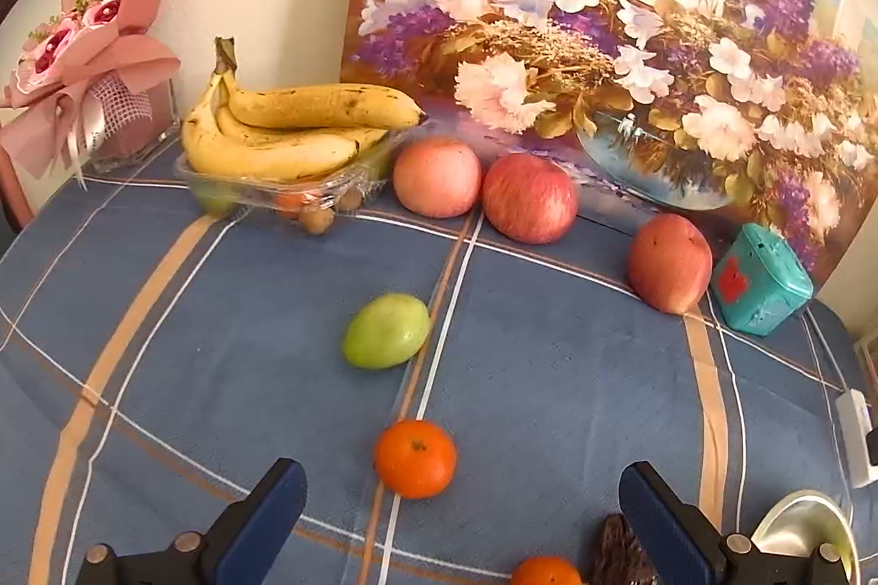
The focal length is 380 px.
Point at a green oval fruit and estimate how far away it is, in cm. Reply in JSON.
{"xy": [390, 327], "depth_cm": 20.4}
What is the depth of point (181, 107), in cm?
35.5
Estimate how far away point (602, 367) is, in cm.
24.3
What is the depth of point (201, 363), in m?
0.20
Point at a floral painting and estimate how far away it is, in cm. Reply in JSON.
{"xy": [662, 70], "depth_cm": 21.8}
